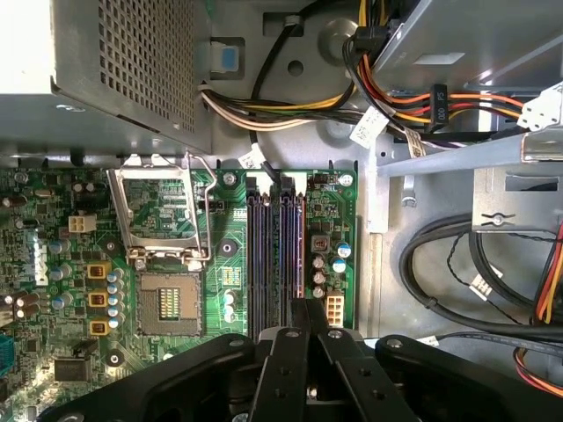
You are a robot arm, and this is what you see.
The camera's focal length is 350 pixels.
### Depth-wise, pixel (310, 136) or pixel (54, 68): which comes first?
pixel (54, 68)

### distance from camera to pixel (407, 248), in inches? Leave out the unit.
8.9

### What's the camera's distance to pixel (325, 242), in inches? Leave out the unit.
8.3

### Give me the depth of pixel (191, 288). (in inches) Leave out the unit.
8.7

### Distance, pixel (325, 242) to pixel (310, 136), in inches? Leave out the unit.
2.7

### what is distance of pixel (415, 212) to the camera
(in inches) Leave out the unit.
9.1

